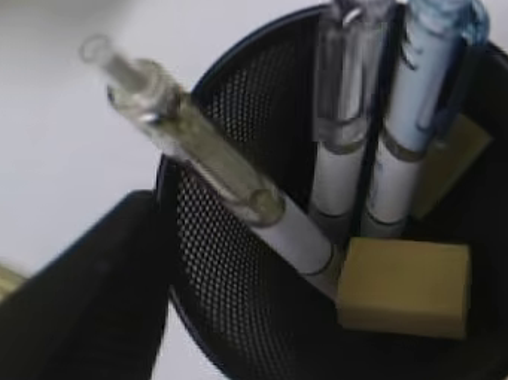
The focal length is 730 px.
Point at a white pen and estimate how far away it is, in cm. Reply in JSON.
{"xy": [447, 17], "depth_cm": 13.1}
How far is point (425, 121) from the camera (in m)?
0.153
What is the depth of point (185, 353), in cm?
23.2
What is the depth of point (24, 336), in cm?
7.8
